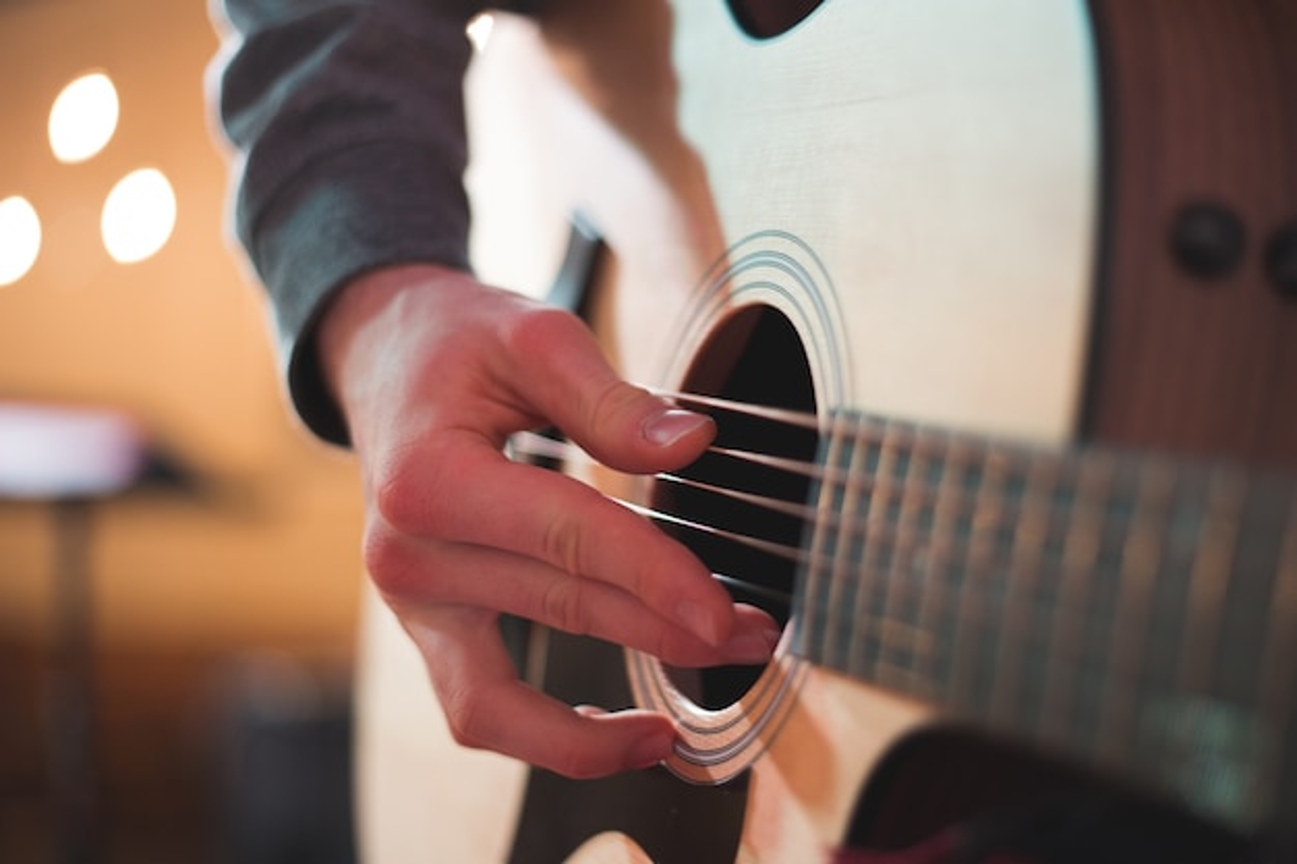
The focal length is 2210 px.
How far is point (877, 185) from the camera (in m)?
0.481
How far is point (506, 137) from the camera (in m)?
0.697
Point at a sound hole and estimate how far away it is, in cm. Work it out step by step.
Location: (746, 568)
Edges: (726, 705), (763, 307)
Size in the image = √((763 - 726)² + (705 - 307)²) = 400 px
Real size ≈ 9.9 cm
Distance from the camera = focal length × real size / size in the image = 2210 × 9.9 / 400 = 54.7 cm
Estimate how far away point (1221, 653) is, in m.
0.374
